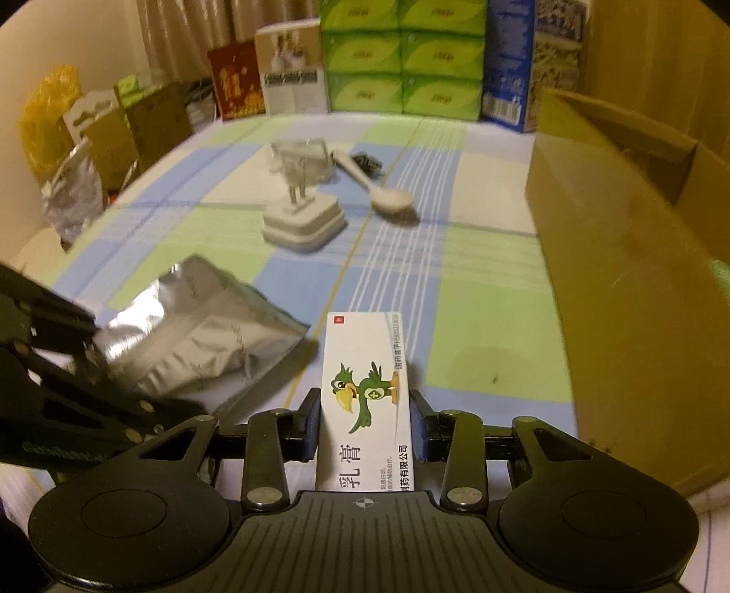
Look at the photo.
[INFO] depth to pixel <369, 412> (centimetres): 12.8
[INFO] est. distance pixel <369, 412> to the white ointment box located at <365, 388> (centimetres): 1.0
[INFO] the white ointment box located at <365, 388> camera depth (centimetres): 13.4
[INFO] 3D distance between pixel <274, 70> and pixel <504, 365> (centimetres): 61.1
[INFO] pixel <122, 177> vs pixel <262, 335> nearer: pixel <262, 335>
